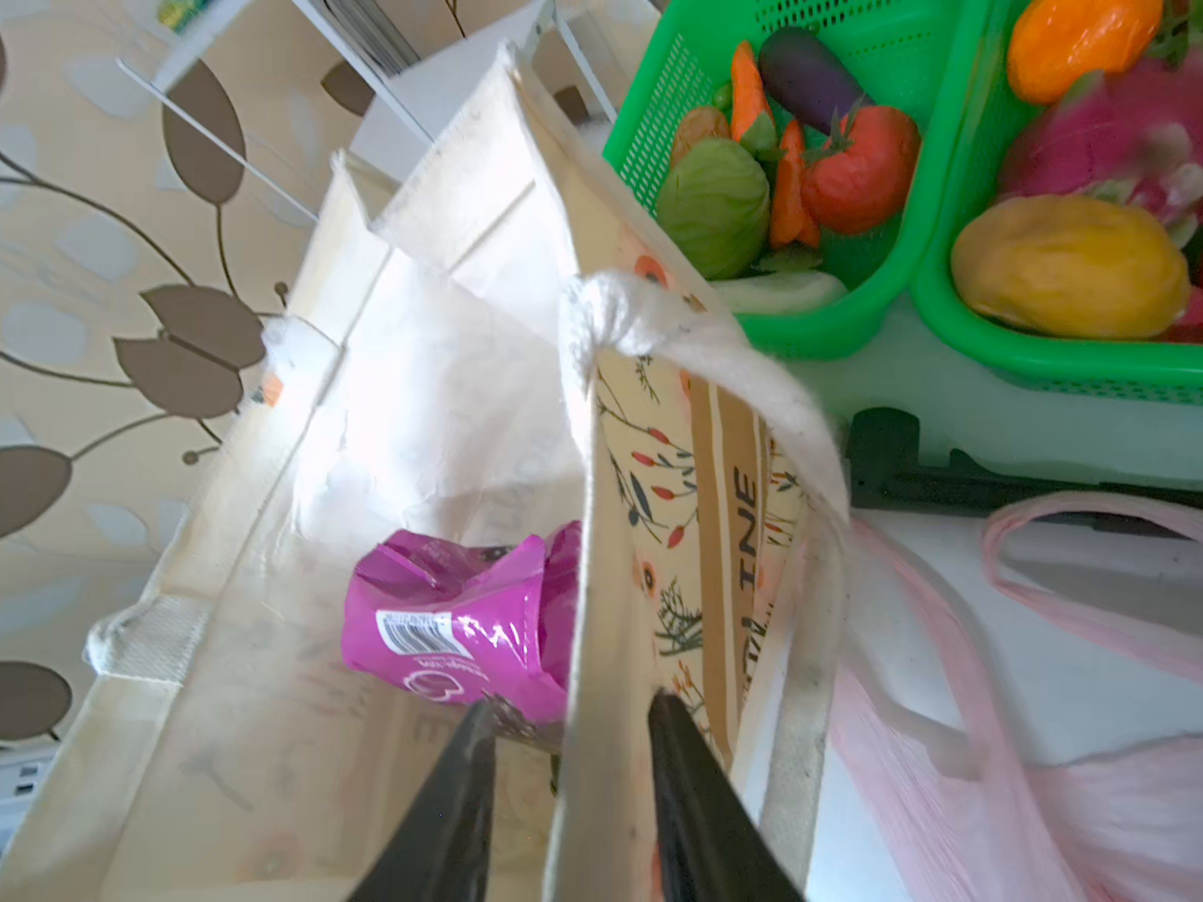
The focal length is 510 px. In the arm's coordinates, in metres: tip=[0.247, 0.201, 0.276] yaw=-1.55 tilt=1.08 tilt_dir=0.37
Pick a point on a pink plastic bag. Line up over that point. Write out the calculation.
Pink plastic bag: pixel (1150, 824)
Where the gripper would land: (716, 729)
Error right in the picture ~ 0.125 m
Error up in the picture ~ -0.035 m
Picture right, in the arm's axes = (cos(yaw), sin(yaw)) = (cos(-1.55), sin(-1.55)) = (0.021, -1.000)
Picture up, in the arm's axes = (-sin(yaw), cos(yaw)) = (1.000, 0.021)
Move = error right * picture right + error up * picture up = 0.125 * (0.021, -1.000) + (-0.035) * (1.000, 0.021) = (-0.032, -0.126) m
Goal = tip + move = (0.247, 0.201) + (-0.032, -0.126) = (0.215, 0.075) m
Length of the move = sqrt((-0.032)**2 + (-0.126)**2) = 0.130 m
Lined up to begin with (within 0.02 m)? 0.130 >= 0.02, so no
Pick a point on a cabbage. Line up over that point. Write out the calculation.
Cabbage: pixel (714, 201)
Where the gripper would land: (716, 729)
Error right in the picture ~ 0.016 m
Error up in the picture ~ 0.309 m
Picture right, in the arm's axes = (cos(yaw), sin(yaw)) = (cos(-1.55), sin(-1.55)) = (0.021, -1.000)
Picture up, in the arm's axes = (-sin(yaw), cos(yaw)) = (1.000, 0.021)
Move = error right * picture right + error up * picture up = 0.016 * (0.021, -1.000) + 0.309 * (1.000, 0.021) = (0.309, -0.010) m
Goal = tip + move = (0.247, 0.201) + (0.309, -0.010) = (0.556, 0.191) m
Length of the move = sqrt(0.309**2 + (-0.010)**2) = 0.309 m
Lined up to begin with (within 0.02 m)? 0.309 >= 0.02, so no
